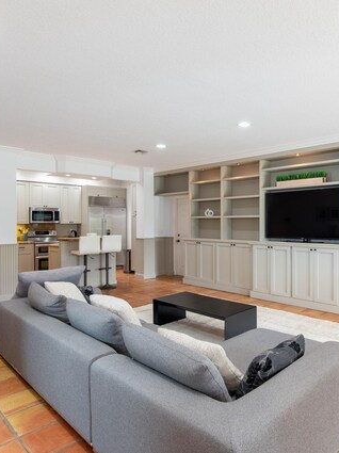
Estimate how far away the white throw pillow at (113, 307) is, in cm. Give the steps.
Endpoints: (89, 296), (141, 323)
True span ≈ 43.7 cm
Span in the image = √((141 - 89)² + (323 - 296)²) = 59 px
Focal length ≈ 340 px
Depth = focal length · true span / span in the image = 340 · 43.7 / 59 = 251.8 cm
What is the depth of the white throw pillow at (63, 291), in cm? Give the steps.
Endpoints: (43, 285), (82, 293)
True span ≈ 37.2 cm
Span in the image = √((82 - 43)² + (293 - 285)²) = 40 px
Depth = focal length · true span / span in the image = 340 · 37.2 / 40 = 316.2 cm
